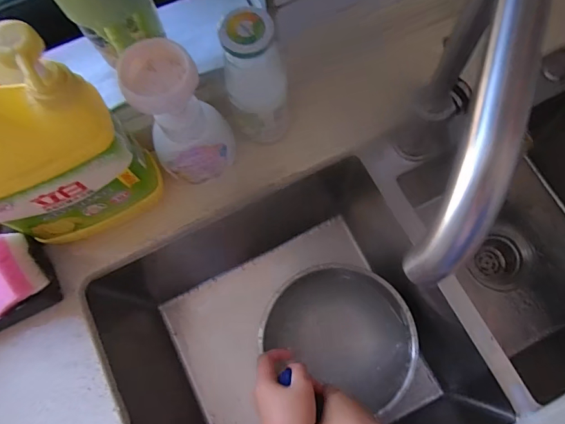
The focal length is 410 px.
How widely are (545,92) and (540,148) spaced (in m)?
0.150

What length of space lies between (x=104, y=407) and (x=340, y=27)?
0.500m

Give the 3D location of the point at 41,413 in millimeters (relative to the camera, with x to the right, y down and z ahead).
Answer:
(-252, 213, 436)

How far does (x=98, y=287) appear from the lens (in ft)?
1.848

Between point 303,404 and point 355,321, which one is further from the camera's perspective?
point 355,321

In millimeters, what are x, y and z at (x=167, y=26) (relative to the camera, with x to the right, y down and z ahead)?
(-125, -204, 466)

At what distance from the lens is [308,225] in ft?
2.415

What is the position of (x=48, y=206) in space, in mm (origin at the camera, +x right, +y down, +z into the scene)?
(-211, -4, 383)

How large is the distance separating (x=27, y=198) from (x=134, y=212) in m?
0.132

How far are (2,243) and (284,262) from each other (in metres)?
0.397

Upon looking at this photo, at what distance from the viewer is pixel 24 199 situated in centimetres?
36.3

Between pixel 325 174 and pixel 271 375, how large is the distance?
0.373 m

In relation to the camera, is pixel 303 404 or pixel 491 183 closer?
pixel 491 183

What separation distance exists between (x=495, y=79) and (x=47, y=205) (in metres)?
0.370

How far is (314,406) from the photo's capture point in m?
0.418

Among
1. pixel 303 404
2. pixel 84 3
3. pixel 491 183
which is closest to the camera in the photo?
pixel 491 183

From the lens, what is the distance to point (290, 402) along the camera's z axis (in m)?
0.411

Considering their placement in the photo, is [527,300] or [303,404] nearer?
[303,404]

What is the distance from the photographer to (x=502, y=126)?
0.531 ft

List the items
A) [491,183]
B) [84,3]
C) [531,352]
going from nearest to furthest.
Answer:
[491,183] < [84,3] < [531,352]

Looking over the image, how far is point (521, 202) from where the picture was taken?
2.161ft

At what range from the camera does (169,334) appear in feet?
2.124

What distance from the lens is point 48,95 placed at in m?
0.310
